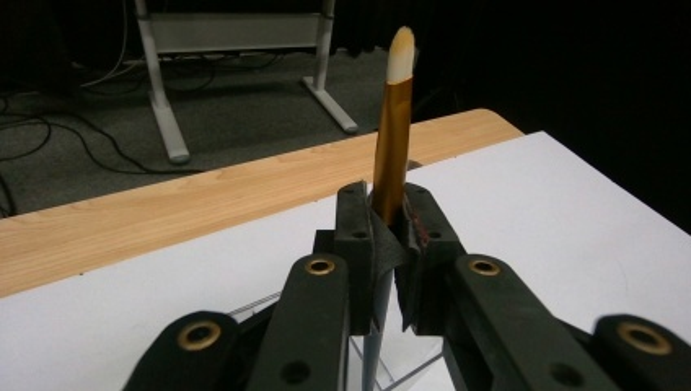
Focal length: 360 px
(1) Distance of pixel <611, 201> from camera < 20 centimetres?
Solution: No
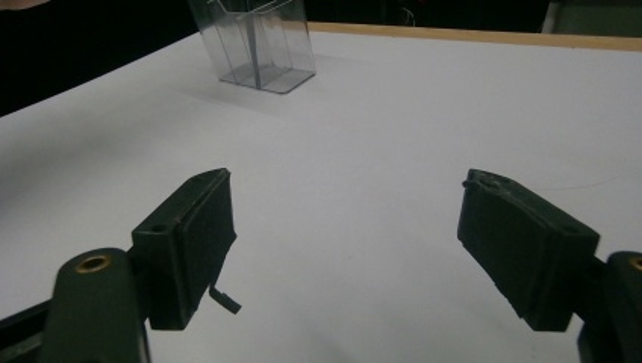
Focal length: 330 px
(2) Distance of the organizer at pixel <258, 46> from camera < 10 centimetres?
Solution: No
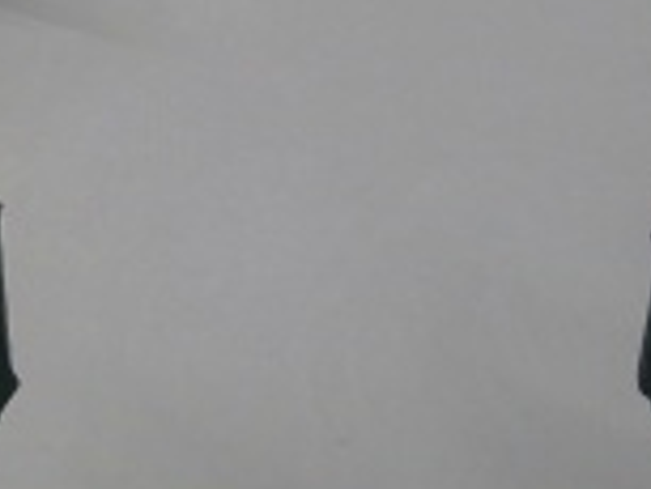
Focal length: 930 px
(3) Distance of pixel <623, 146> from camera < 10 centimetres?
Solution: No
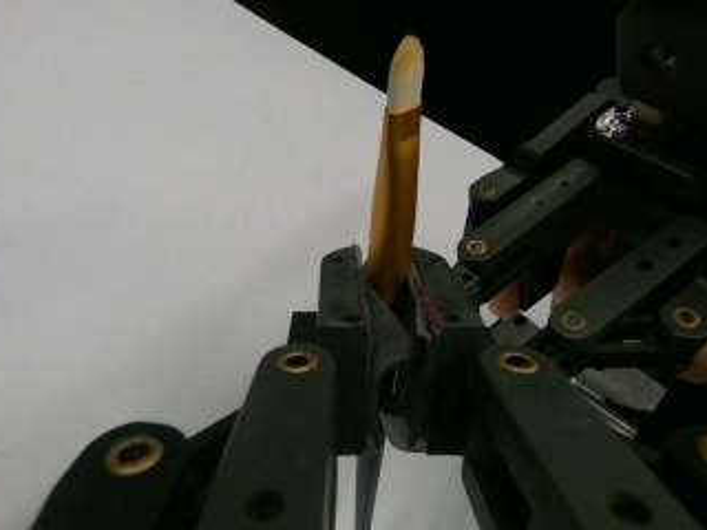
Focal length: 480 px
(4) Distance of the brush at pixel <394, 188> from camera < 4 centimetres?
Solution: No
